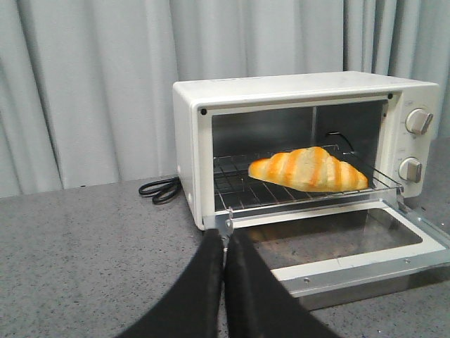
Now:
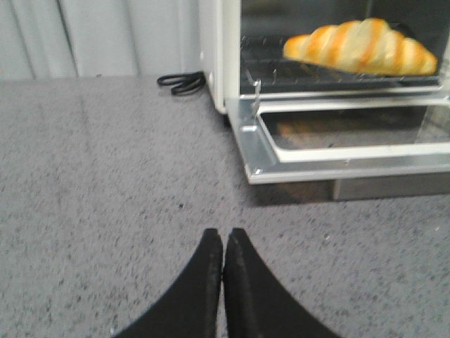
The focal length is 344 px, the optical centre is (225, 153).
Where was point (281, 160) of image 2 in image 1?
hidden
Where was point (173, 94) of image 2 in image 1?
[153, 202]
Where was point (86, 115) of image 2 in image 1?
[78, 234]
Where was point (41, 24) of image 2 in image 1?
[30, 147]
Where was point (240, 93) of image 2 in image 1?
[216, 210]
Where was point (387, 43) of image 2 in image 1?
[327, 169]
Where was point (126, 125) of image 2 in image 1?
[115, 243]
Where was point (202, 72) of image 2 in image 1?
[179, 179]
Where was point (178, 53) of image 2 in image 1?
[156, 159]
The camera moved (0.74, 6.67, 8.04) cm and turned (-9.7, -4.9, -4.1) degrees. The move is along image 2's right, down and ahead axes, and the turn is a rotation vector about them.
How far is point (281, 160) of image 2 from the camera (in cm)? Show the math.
Same point in image 1: hidden, so can't triangulate
Depth ~ 28.1 cm
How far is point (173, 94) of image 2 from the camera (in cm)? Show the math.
Same point in image 1: (153, 202)
Lens distortion: small
Corrected for the turn = (153, 202) rotated by (9.7, 4.9, 4.1) degrees = (183, 139)
Disparity in y = 139 - 94 = 45 px
Pixels from centre = 139 - 153 = -14 px
Depth = (focal length * move down - pixels from centre * move ahead) / disparity = (344 * 6.67 - (-14) * 8.04) / 45 = (2294.48 - (-112.56)) / 45 = 2407.04 / 45 = 53.5 cm
